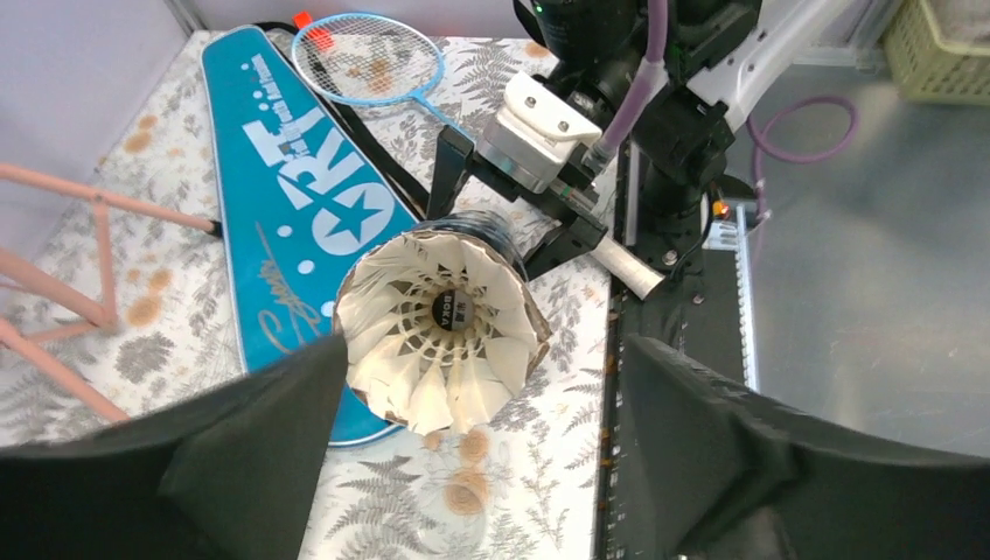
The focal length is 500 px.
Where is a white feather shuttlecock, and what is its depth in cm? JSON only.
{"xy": [438, 317], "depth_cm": 18.1}
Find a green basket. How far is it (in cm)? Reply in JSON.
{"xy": [940, 67], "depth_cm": 57.4}
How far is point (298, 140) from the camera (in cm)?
66.7
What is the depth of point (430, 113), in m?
0.688
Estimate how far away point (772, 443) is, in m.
0.076
